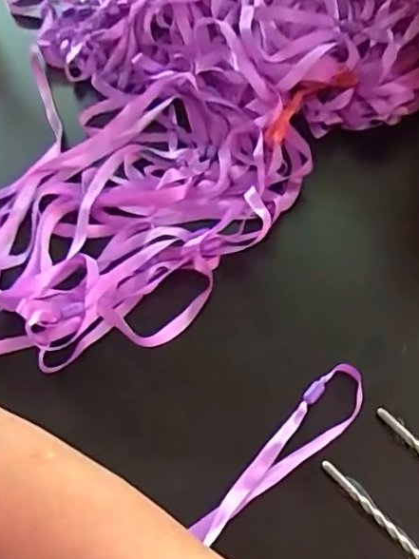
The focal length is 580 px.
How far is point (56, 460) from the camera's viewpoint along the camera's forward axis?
301 mm

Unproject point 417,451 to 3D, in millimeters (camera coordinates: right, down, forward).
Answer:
(127, 107, 340)

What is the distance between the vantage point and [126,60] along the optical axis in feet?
1.88

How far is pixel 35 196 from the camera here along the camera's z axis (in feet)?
1.63

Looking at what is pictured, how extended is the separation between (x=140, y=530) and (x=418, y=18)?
46.4cm

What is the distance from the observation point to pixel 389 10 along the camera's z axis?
20.29 inches

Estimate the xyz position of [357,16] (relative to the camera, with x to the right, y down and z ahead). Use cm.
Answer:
(12.4, -21.0, 51.6)

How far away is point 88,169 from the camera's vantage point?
0.51m

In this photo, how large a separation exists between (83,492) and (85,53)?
43.6 centimetres

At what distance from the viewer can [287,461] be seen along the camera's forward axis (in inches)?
13.62

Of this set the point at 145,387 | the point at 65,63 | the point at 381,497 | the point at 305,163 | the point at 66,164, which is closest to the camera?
the point at 381,497

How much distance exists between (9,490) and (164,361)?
159 millimetres

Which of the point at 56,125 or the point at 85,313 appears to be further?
the point at 56,125

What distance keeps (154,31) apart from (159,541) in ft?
1.50

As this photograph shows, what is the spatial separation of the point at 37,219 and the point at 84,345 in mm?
124

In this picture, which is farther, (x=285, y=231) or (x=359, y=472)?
(x=285, y=231)

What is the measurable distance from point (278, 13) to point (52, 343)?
0.32m

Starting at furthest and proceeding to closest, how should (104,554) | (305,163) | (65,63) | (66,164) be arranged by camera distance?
(65,63), (66,164), (305,163), (104,554)

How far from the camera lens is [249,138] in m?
0.49

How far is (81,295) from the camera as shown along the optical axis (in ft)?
1.38

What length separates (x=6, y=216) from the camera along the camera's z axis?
1.603 ft

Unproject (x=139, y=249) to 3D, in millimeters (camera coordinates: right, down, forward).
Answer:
(-52, -18, 447)

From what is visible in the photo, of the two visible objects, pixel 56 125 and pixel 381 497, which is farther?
pixel 56 125
